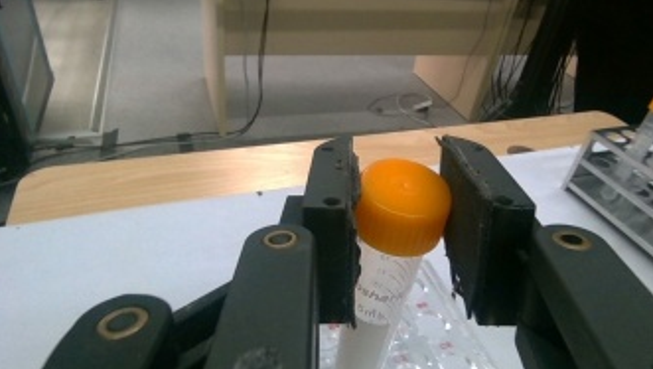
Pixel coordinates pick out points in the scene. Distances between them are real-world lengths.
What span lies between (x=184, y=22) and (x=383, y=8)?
165.9cm

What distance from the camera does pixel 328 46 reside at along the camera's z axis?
5.141 feet

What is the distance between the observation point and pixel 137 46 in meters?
2.350

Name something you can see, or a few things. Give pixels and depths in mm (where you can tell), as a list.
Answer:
- clear rack (429,366)
- tube (383,277): 112 mm

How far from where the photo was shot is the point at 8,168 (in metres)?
1.300

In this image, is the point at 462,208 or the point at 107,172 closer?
the point at 462,208

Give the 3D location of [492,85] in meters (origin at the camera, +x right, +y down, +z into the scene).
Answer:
(0.733, -0.436, 1.832)

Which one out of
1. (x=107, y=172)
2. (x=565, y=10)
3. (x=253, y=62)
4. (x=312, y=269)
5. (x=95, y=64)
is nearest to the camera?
(x=312, y=269)

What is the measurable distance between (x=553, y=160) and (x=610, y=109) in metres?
1.055

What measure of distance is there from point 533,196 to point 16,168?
1.445 m

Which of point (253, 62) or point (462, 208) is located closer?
point (462, 208)

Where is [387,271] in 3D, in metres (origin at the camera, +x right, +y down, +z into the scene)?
(0.016, 0.022, 0.109)

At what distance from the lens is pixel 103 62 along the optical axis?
7.023ft

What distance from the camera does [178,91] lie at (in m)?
1.982

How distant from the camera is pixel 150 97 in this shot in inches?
75.29

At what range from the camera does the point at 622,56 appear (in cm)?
122.2

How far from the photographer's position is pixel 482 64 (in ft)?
5.827

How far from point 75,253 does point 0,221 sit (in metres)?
1.143
